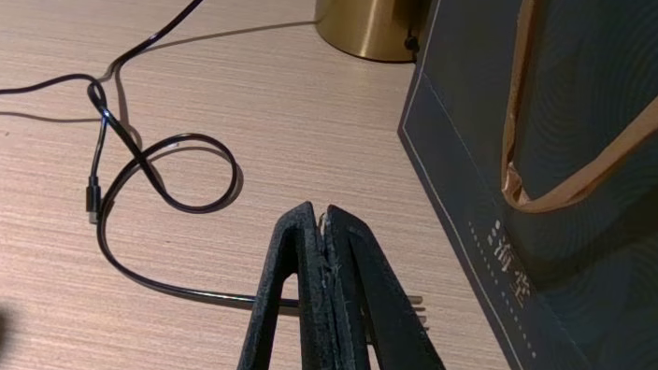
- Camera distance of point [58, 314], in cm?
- About 31.6 centimeters.
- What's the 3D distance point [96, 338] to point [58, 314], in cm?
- About 2.8 centimeters.
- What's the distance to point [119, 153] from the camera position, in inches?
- About 16.5 inches.
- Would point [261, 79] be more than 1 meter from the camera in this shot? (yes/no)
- No.
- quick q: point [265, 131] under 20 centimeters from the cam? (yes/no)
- No.
